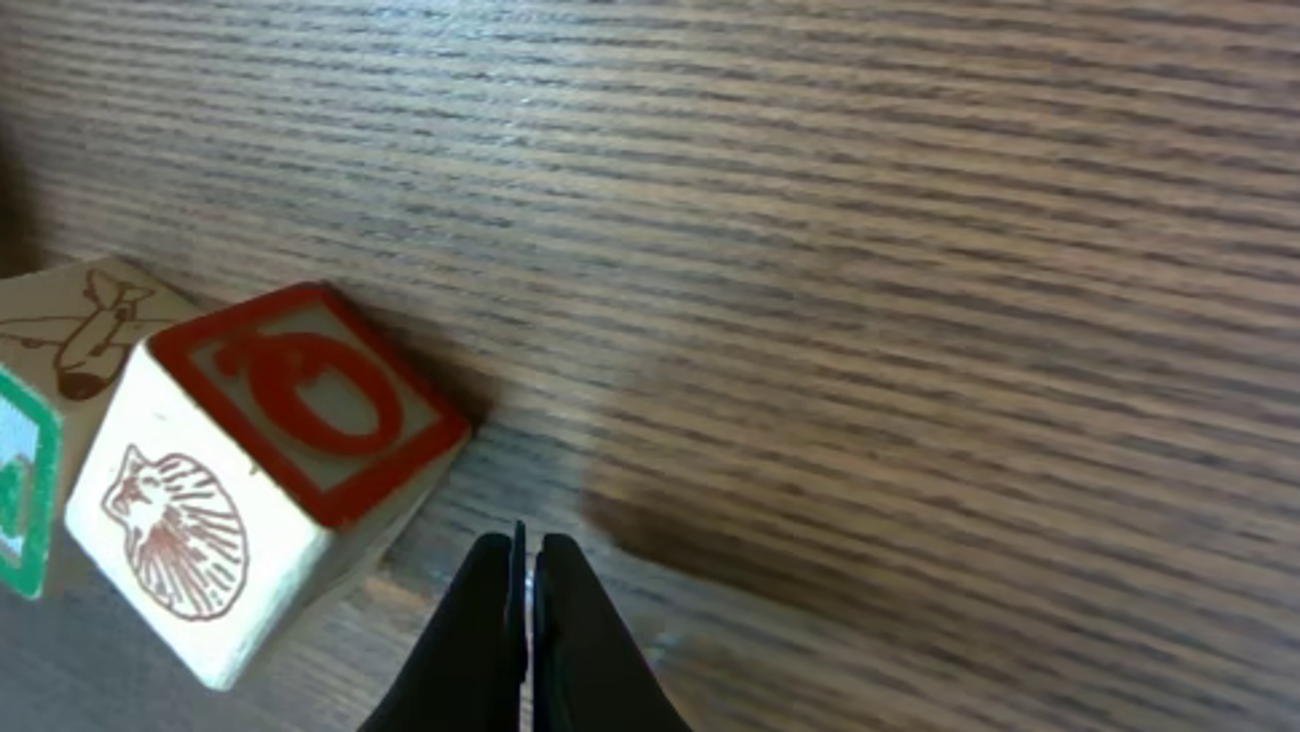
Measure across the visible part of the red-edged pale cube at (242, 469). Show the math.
True size ≈ 4.0 cm
Edges: (121, 591), (377, 335)
Size in pixels = √((377 - 121)² + (591 - 335)²) = 362 px
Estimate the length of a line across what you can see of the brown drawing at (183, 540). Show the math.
True size ≈ 1.9 cm
Edges: (141, 455), (222, 616)
Size in pixels = √((222 - 141)² + (616 - 455)²) = 180 px
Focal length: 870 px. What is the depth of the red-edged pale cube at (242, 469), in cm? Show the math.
Distance = focal length · true size / size in pixels = 870 · 4.0 / 362 = 9.6 cm
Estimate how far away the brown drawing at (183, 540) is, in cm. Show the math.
Distance = focal length · true size / size in pixels = 870 · 1.9 / 180 = 9.2 cm
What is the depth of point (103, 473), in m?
0.095
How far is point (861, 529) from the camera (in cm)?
9.0
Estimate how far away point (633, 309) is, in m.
0.096
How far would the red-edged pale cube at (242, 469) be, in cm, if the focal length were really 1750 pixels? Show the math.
Distance = focal length · true size / size in pixels = 1750 · 4.0 / 362 = 19.3 cm
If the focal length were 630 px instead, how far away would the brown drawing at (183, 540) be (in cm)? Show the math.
Distance = focal length · true size / size in pixels = 630 · 1.9 / 180 = 6.7 cm
